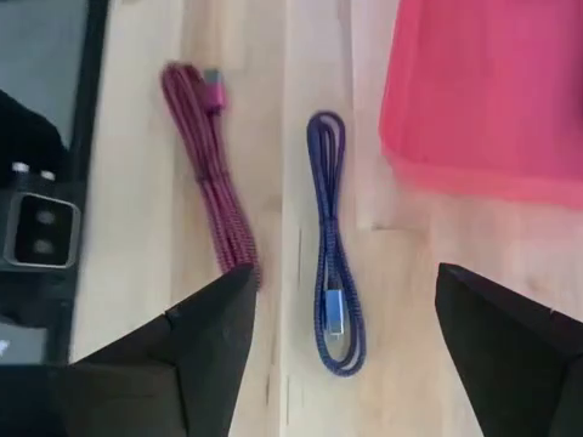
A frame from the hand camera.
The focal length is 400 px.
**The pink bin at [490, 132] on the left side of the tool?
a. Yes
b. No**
b

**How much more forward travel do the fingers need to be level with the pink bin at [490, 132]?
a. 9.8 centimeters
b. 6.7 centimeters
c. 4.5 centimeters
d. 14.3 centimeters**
d

